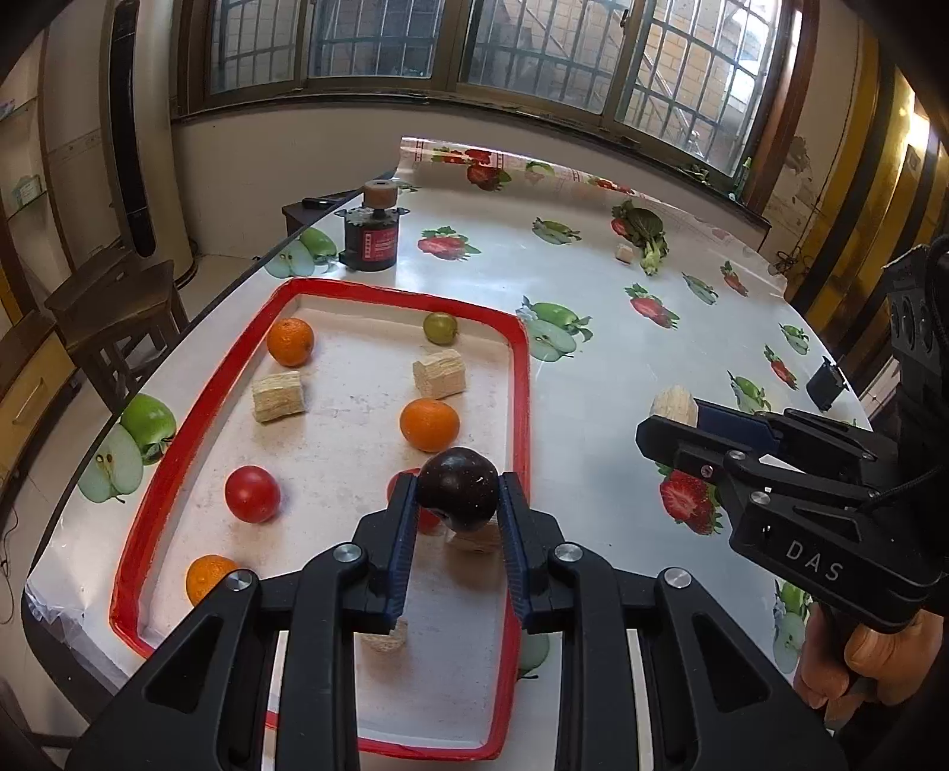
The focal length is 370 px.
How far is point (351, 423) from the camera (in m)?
0.232
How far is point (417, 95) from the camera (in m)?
1.002
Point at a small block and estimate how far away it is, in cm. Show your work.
Location: (439, 373)
Edges: (415, 382), (464, 367)
Span in pixels = sqrt((464 - 415)^2 + (382 - 367)^2) = 51 px
Real span ≈ 3.5 cm
Depth = focal length * real span / span in pixels = 370 * 3.5 / 51 = 25.4 cm
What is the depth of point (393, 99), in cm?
101.5
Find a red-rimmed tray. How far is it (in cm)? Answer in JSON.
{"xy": [172, 528], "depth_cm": 15.6}
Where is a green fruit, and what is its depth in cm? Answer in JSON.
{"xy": [146, 419], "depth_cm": 18.6}
